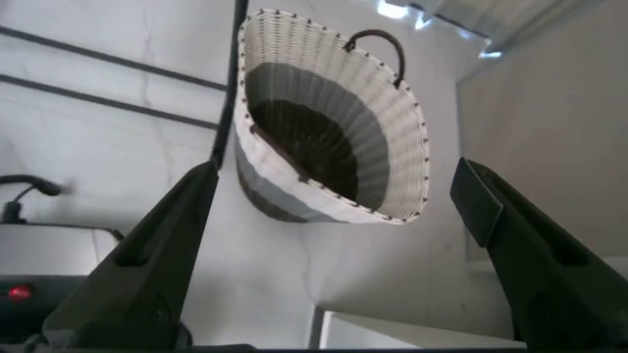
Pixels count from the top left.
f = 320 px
The distance between the lens and point 478,271 is 114.8 centimetres.
From point 315,147 to point 478,271 it is 75.4 centimetres.
Measured from the camera, point 315,147 is 102.9 centimetres away.
The 3D distance between point 254,270 and point 88,163 comes to 54.7 centimetres.
